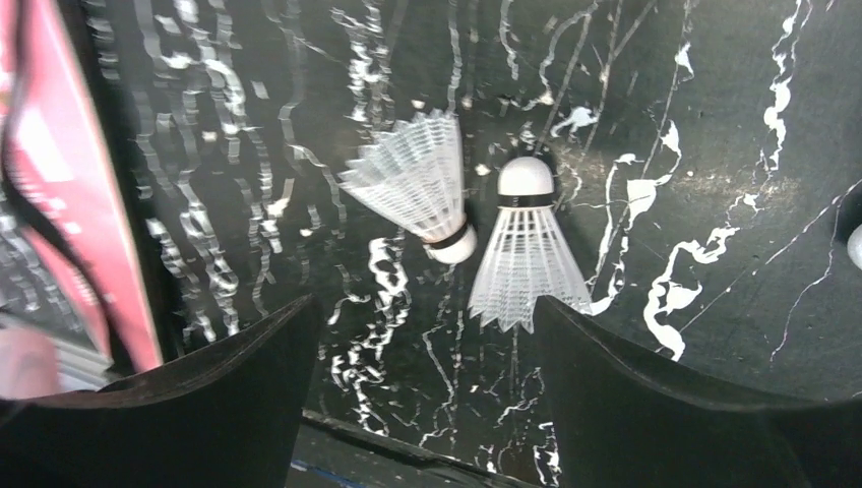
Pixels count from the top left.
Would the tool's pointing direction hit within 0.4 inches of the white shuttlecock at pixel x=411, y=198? No.
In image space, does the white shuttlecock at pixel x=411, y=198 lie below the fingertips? No.
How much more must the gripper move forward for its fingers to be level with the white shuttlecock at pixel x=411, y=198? Approximately 7 centimetres.
